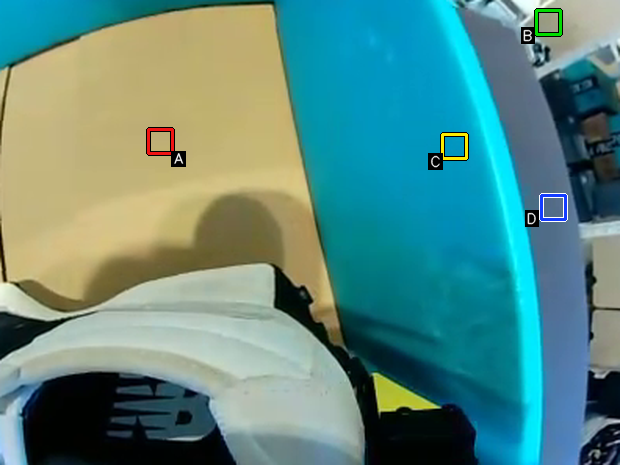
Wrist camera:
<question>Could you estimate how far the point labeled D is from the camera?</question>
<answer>283 mm</answer>
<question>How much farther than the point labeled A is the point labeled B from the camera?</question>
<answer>1133 mm</answer>
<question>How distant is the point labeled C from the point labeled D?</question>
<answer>297 mm</answer>
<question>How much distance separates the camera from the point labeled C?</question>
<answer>82 mm</answer>
